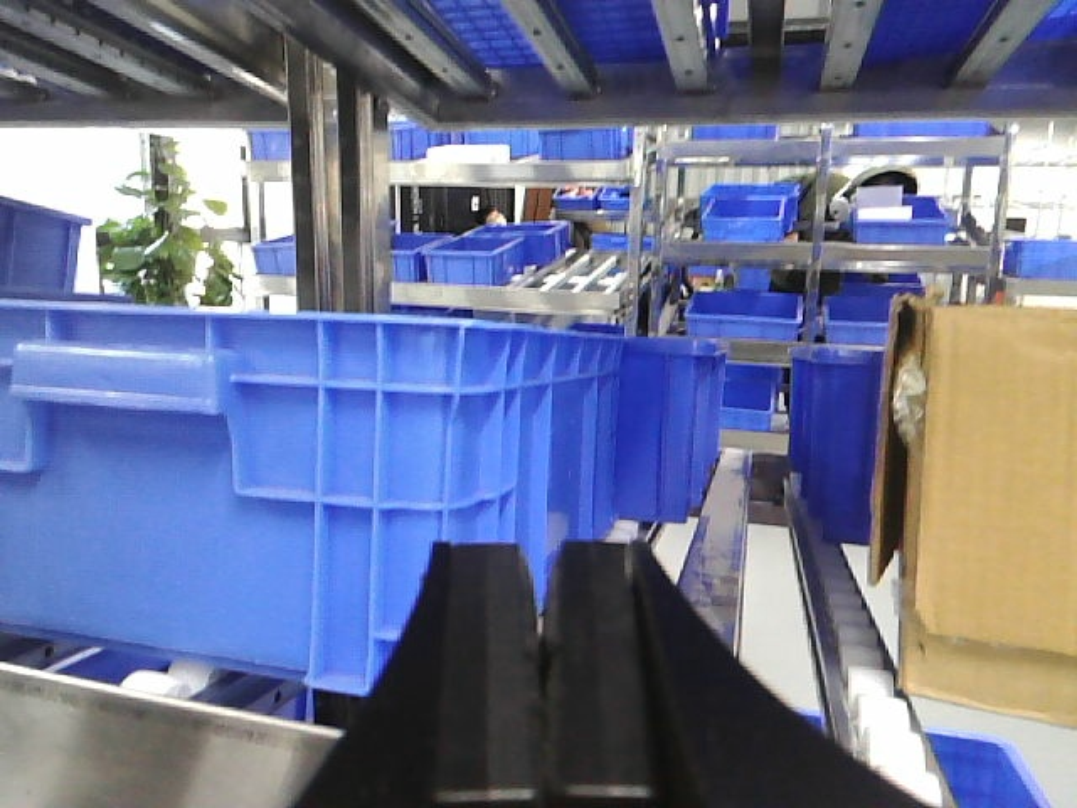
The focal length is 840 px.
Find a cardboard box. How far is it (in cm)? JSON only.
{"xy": [973, 504], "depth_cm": 39.3}
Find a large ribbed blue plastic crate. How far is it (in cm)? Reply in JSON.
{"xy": [233, 487], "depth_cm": 36.3}
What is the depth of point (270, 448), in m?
0.356
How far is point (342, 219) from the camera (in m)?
1.042
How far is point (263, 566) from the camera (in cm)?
36.4
